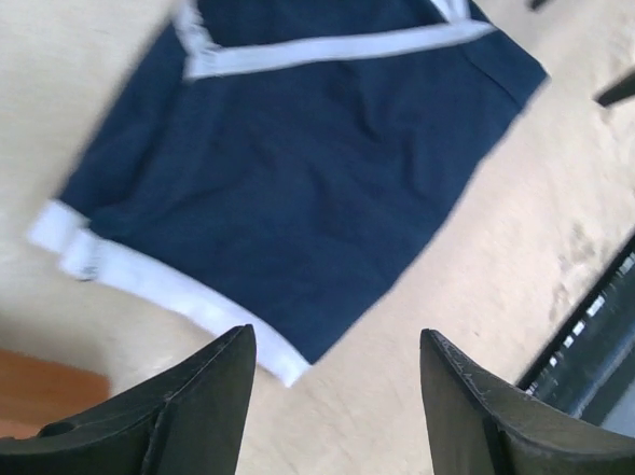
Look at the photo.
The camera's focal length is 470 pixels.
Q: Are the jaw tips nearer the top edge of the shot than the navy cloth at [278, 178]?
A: no
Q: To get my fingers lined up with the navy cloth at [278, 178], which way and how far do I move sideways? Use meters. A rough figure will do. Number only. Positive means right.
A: -0.03
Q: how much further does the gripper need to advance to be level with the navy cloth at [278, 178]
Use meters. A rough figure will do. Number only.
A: 0.08
